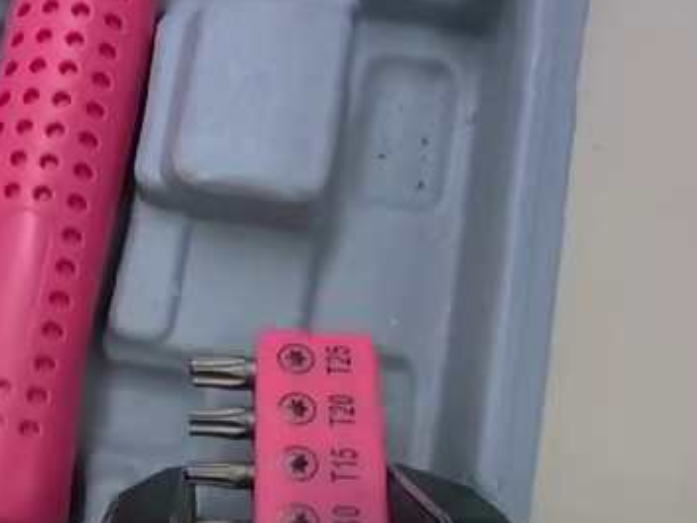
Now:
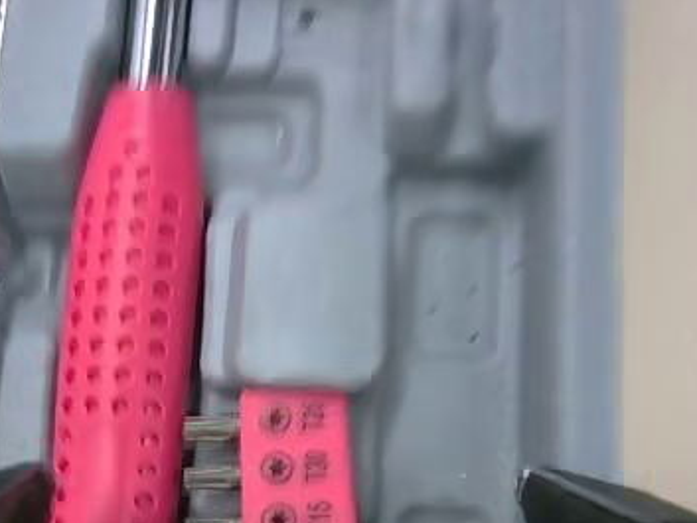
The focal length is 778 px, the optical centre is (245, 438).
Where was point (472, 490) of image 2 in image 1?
[401, 339]
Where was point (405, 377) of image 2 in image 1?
[347, 216]
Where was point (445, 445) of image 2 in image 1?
[379, 289]
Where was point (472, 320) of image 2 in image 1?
[421, 169]
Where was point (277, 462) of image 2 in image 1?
moved
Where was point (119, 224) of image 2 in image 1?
[62, 5]
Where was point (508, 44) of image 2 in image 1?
out of view
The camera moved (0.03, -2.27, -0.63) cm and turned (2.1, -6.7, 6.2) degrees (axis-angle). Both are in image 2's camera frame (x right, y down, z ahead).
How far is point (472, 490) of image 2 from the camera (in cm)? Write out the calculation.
In image 1: (401, 339)
Lens distortion: small
Without the rotation = (401, 339) rotated by (-2.1, 6.7, -6.2) degrees = (487, 344)
Parallax in y = 344 - 490 = -146 px
Pixels from centre = 344 - 438 = -94 px
Depth = (focal length · move down - pixels from centre · move ahead) / parallax = (778 · (-2.27) - (-94) · (-0.63)) / (-146) = (-1766.06 - 59.22) / (-146) = -1825.28 / (-146) = 12.5 cm
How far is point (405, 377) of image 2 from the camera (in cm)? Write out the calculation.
In image 1: (347, 216)
Lens distortion: small
Without the rotation = (347, 216) rotated by (-2.1, 6.7, -6.2) degrees = (416, 228)
Parallax in y = 228 - 377 = -149 px
Pixels from centre = 228 - 438 = -210 px
Depth = (focal length · move down - pixels from centre · move ahead) / parallax = (778 · (-2.27) - (-210) · (-0.63)) / (-149) = (-1766.06 - 132.3) / (-149) = -1898.36 / (-149) = 12.7 cm
